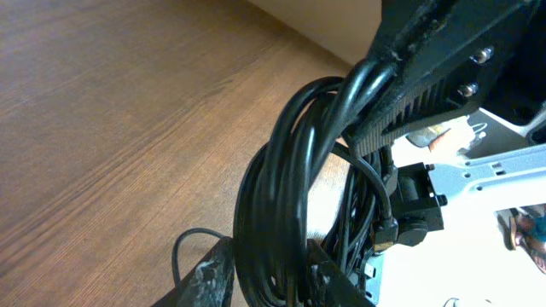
### Which of the spot at x=324, y=148 or the spot at x=331, y=205 is the shorter distance from the camera?
spot at x=324, y=148

### The spot at x=83, y=83 and the spot at x=148, y=64: which of them is farther from the lens?
spot at x=148, y=64

### What's the straight distance from the spot at x=324, y=148 over to the spot at x=83, y=83, in mm? Number only.
486

### Camera-to-spot at x=159, y=64 range, in mm? Number only.
537

